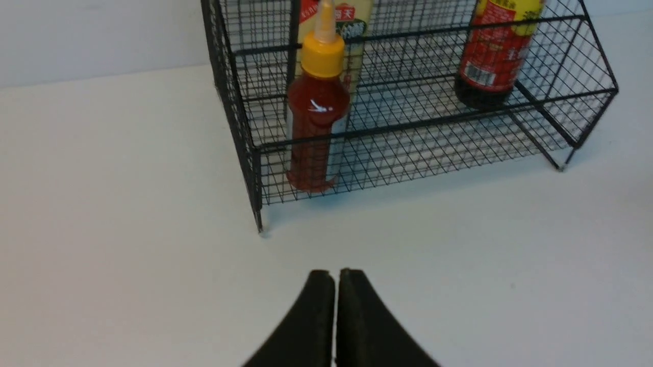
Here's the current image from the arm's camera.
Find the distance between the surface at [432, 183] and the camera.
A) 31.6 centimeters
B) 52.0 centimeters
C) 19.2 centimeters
B
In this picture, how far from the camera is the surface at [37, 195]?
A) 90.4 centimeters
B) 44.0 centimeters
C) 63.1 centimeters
B
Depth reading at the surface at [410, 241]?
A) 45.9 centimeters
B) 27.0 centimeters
A
